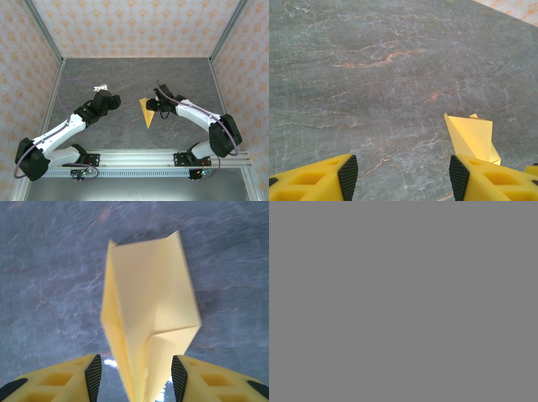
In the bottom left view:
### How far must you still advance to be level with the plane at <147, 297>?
3.3 in

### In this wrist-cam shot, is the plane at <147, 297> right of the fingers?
yes

